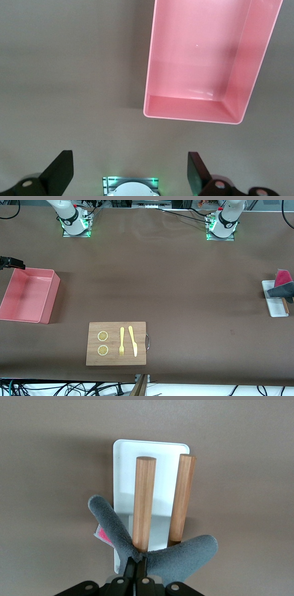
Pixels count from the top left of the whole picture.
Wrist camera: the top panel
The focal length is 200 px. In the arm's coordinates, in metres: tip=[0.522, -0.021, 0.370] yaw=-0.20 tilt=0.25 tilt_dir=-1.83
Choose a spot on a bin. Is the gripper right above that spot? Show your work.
Bin: pixel (264, 39)
Where the gripper would land: (141, 56)
Offset right in the image ≈ 0.258 m
Offset up in the image ≈ 0.056 m
Image right, in the arm's axes = (cos(yaw), sin(yaw)) = (cos(-0.20), sin(-0.20)) = (0.980, -0.199)
Image up, in the arm's axes = (-sin(yaw), cos(yaw)) = (0.199, 0.980)
Move = offset right · image right + offset up · image up = 0.258 · (0.980, -0.199) + 0.056 · (0.199, 0.980) = (0.264, 0.004) m
New position = tip + move = (0.522, -0.021) + (0.264, 0.004) = (0.786, -0.017) m
Length of the move = √(0.264² + 0.004²) = 0.264 m
Lined up (within 0.02 m)? 0.264 ≥ 0.02, so no
